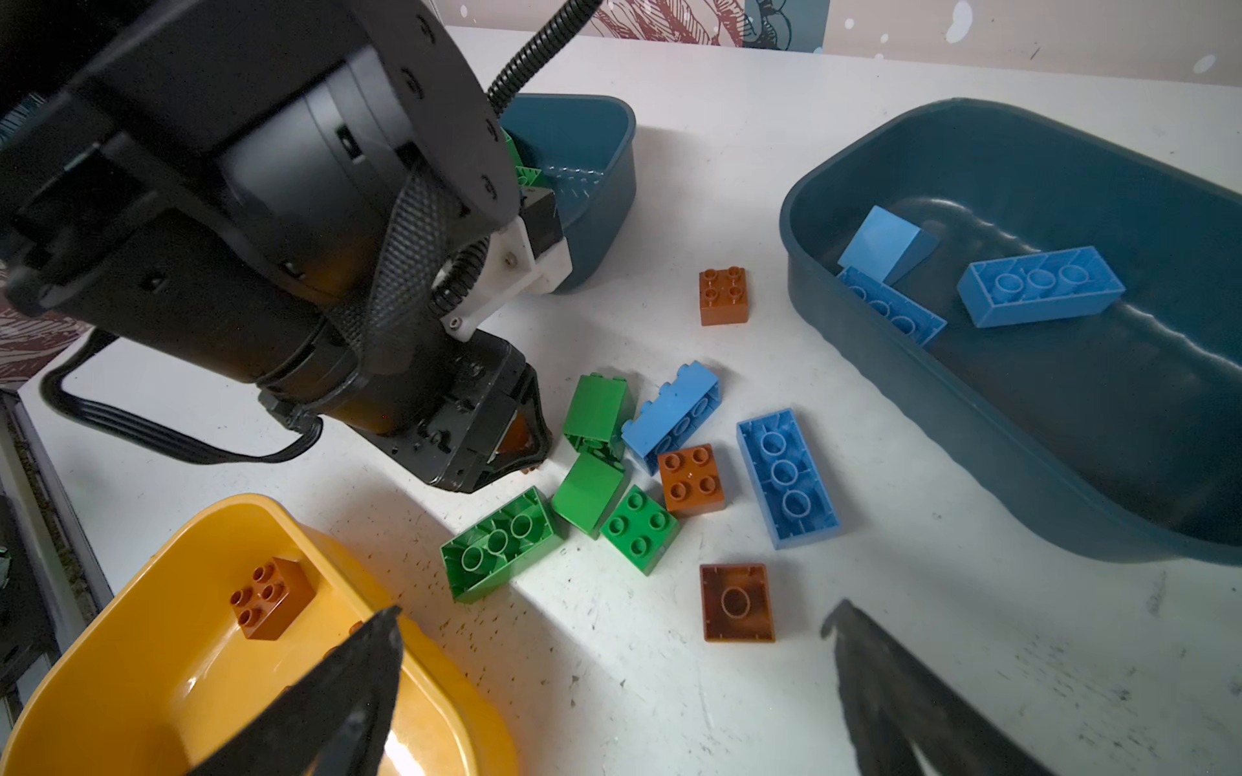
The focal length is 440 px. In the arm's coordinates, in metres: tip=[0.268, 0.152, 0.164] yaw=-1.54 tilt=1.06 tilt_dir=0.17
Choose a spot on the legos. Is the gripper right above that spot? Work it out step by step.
Legos: at (786, 477)
Going straight down, the gripper lands at: (684, 659)
Offset right in the picture ≈ 0.064 m
Offset up in the picture ≈ 0.079 m
Picture right, in the arm's axes = (cos(yaw), sin(yaw)) = (cos(-1.54), sin(-1.54)) = (0.031, -1.000)
Picture up, in the arm's axes = (-sin(yaw), cos(yaw)) = (1.000, 0.031)
Move = offset right × picture right + offset up × picture up = 0.064 × (0.031, -1.000) + 0.079 × (1.000, 0.031) = (0.081, -0.062) m
Goal = tip + move = (0.268, 0.152) + (0.081, -0.062) = (0.349, 0.090) m
Distance to move = √(0.081² + (-0.062)²) = 0.102 m
Lined up (within 0.02 m)? 0.102 ≥ 0.02, so no
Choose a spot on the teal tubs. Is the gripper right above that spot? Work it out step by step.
Teal tubs: at (1076, 437)
Going straight down, the gripper lands at: (684, 659)
Offset right in the picture ≈ 0.211 m
Offset up in the picture ≈ 0.090 m
Picture right, in the arm's axes = (cos(yaw), sin(yaw)) = (cos(-1.54), sin(-1.54)) = (0.031, -1.000)
Picture up, in the arm's axes = (-sin(yaw), cos(yaw)) = (1.000, 0.031)
Move = offset right × picture right + offset up × picture up = 0.211 × (0.031, -1.000) + 0.090 × (1.000, 0.031) = (0.097, -0.208) m
Goal = tip + move = (0.268, 0.152) + (0.097, -0.208) = (0.365, -0.056) m
Distance to move = √(0.097² + (-0.208)²) = 0.230 m
Lined up (within 0.02 m)? 0.230 ≥ 0.02, so no
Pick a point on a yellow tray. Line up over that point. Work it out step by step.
Yellow tray: at (169, 671)
Going straight down, the gripper lands at: (684, 659)
Offset right in the picture ≈ -0.306 m
Offset up in the picture ≈ -0.003 m
Picture right, in the arm's axes = (cos(yaw), sin(yaw)) = (cos(-1.54), sin(-1.54)) = (0.031, -1.000)
Picture up, in the arm's axes = (-sin(yaw), cos(yaw)) = (1.000, 0.031)
Move = offset right × picture right + offset up × picture up = -0.306 × (0.031, -1.000) + (-0.003) × (1.000, 0.031) = (-0.012, 0.306) m
Goal = tip + move = (0.268, 0.152) + (-0.012, 0.306) = (0.256, 0.458) m
Distance to move = √((-0.012)² + 0.306²) = 0.306 m
Lined up before the move (within 0.02 m)? 0.306 ≥ 0.02, so no
